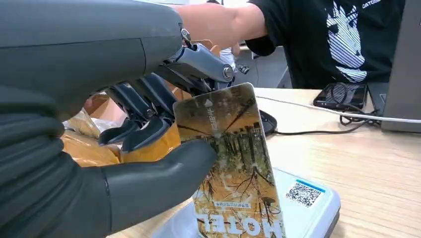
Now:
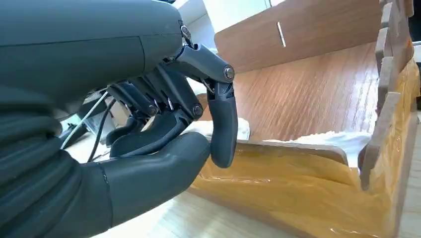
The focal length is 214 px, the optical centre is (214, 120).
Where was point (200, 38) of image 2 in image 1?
hidden
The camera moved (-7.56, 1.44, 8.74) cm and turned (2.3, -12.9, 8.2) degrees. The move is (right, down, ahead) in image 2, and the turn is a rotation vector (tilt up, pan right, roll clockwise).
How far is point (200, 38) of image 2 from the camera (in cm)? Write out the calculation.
Match in image 1: hidden, so can't triangulate
Depth: about 68.2 cm
